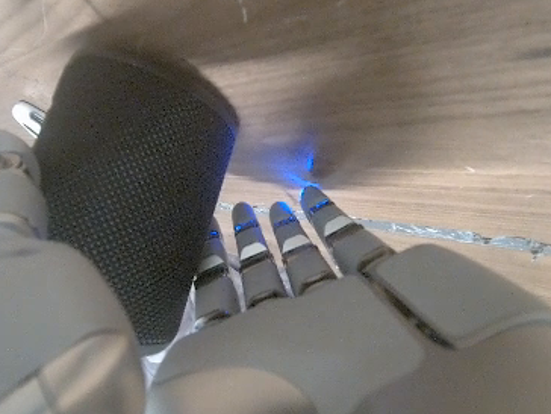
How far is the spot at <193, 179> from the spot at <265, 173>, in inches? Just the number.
3.3
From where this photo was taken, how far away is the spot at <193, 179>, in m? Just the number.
0.131
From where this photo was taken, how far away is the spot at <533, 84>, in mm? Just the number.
94
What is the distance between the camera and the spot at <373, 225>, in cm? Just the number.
23.3
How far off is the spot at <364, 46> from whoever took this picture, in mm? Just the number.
99
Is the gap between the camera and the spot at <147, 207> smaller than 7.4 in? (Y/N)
Y
